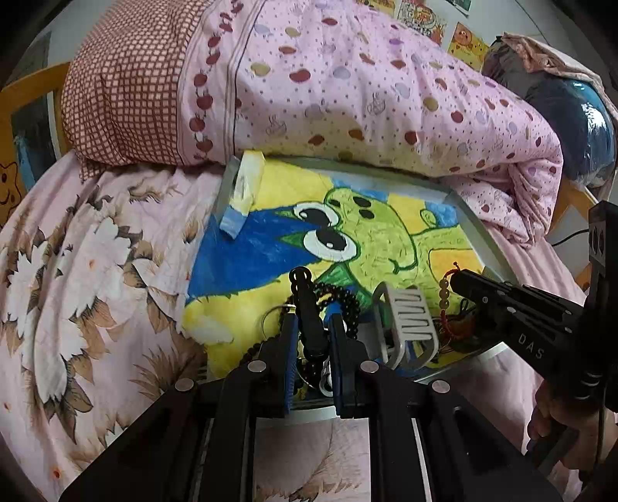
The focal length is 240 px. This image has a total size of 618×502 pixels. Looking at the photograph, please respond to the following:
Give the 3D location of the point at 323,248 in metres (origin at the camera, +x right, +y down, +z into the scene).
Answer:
(0.013, -0.012, 0.226)

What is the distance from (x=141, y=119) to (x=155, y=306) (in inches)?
8.19

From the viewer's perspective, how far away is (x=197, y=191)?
23.7 cm

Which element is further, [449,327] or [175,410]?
[449,327]

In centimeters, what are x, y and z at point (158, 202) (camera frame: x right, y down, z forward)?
(-17.2, -6.5, 22.3)

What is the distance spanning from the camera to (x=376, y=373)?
0.072 meters

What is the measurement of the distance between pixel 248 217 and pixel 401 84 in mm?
220

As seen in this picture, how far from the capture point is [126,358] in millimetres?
114

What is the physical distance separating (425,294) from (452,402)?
0.179 metres

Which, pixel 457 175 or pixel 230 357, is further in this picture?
pixel 457 175

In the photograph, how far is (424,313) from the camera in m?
0.139

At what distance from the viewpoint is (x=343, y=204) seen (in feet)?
0.912

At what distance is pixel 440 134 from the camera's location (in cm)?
21.9

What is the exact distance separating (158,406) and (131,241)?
0.638 ft

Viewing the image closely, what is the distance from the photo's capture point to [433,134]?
221 mm

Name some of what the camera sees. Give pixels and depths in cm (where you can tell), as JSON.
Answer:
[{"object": "black hair clip", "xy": [305, 305], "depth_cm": 12.7}, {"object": "floral sheet", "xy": [77, 271]}, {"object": "grey tray", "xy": [477, 235], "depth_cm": 29.4}, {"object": "rolled pink dotted quilt", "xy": [347, 89], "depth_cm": 18.6}, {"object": "dark bead string", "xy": [344, 301]}]

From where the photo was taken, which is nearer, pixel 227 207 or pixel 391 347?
pixel 391 347

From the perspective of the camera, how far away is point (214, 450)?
3.9 cm
